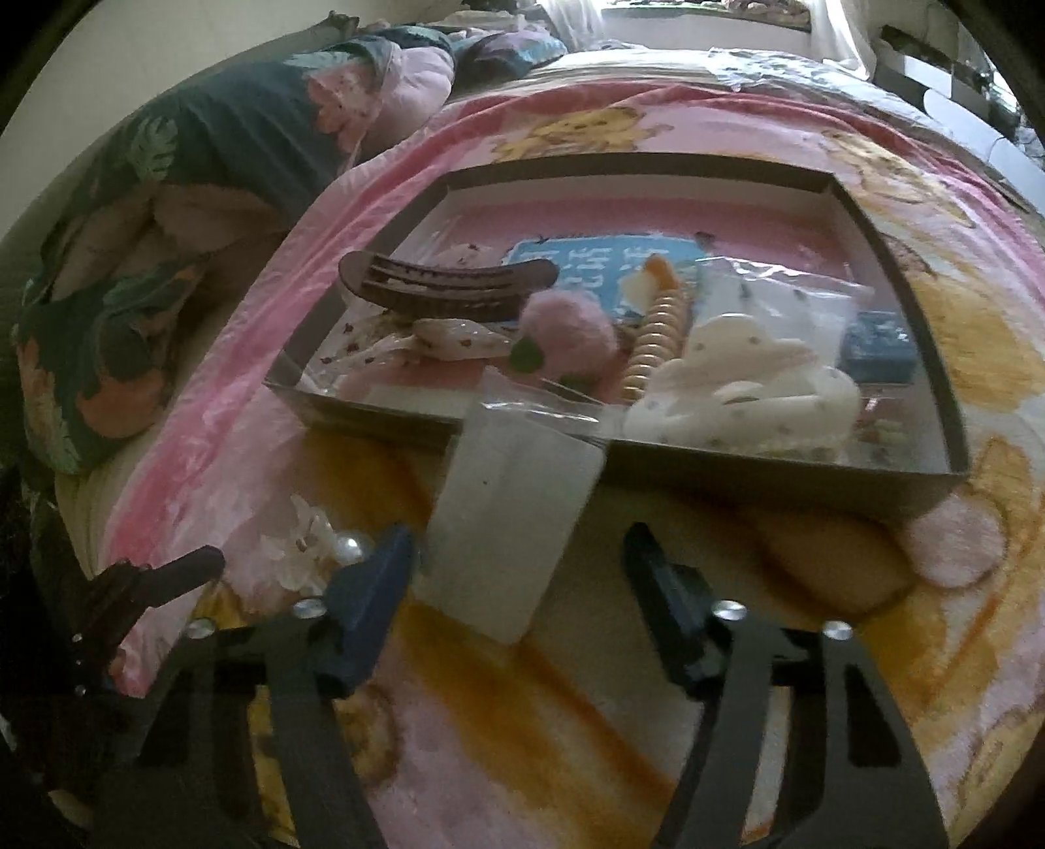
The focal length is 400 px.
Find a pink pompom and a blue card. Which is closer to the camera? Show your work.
Pink pompom: at (575, 337), depth ≈ 14.5 cm
Blue card: at (593, 263), depth ≈ 20.4 cm
Comparison: 14.5 < 20.4
Closer to the camera: pink pompom
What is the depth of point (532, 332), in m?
0.149
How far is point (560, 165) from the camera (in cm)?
24.5
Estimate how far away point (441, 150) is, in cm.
42.1
